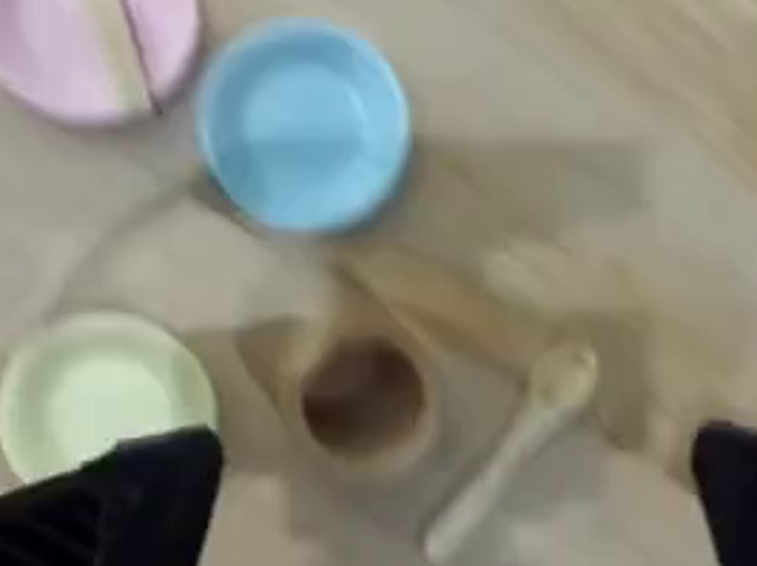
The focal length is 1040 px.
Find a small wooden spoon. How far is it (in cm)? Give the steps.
Location: (564, 376)
Edges: (446, 562), (587, 345)
Apparent size = √((587 − 446)² + (562 − 345)²) = 259 px
Physical size ≈ 11.0 cm
Depth = focal length × physical size / apparent size = 1040 × 11.0 / 259 = 44.2 cm
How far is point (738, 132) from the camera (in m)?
0.439
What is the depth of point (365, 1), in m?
0.401
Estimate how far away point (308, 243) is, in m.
0.410
